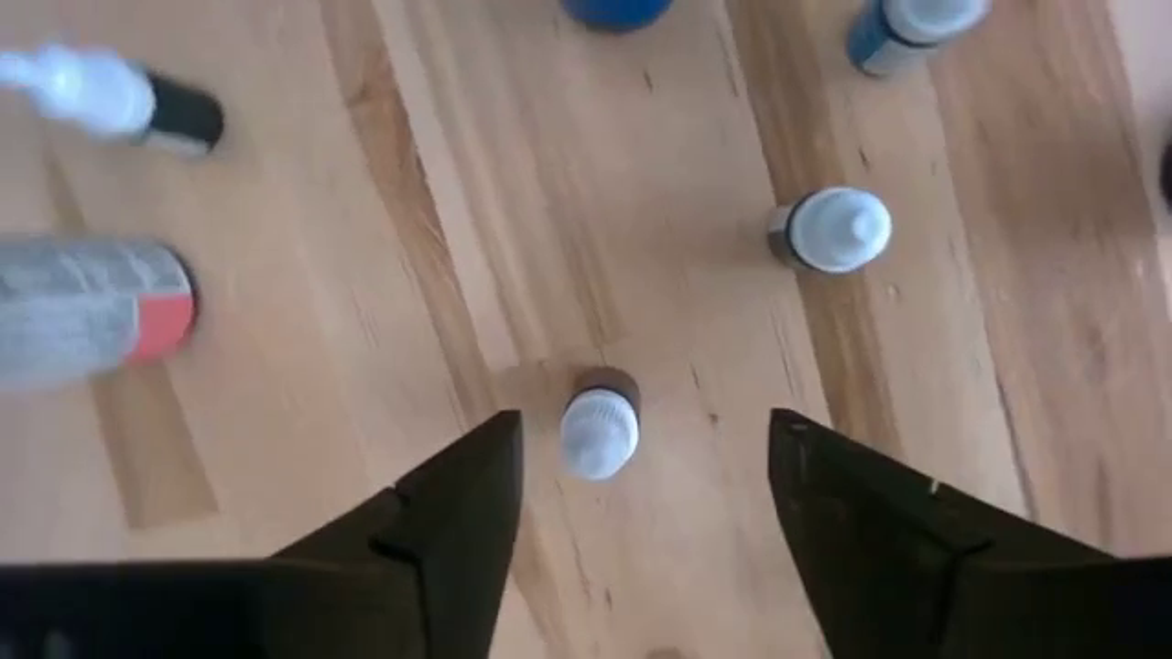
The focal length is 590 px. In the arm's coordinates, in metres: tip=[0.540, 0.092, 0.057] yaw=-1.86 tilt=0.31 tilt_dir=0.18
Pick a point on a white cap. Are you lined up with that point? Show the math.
White cap: pixel (599, 431)
Spot straight below the gripper: (663, 380)
Gap right in the image ≈ -0.013 m
Gap up in the image ≈ -0.005 m
Image right, in the arm's axes = (cos(yaw), sin(yaw)) = (cos(-1.86), sin(-1.86)) = (-0.285, -0.958)
Image up, in the arm's axes = (-sin(yaw), cos(yaw)) = (0.958, -0.285)
Move = gap right · image right + gap up · image up = -0.013 · (-0.285, -0.958) + (-0.005) · (0.958, -0.285) = (-0.001, 0.014) m
Goal = tip + move = (0.540, 0.092) + (-0.001, 0.014) = (0.539, 0.106) m
Length of the move = √((-0.001)² + 0.014²) = 0.014 m
Lined up (within 0.02 m)? 0.014 < 0.02, so yes
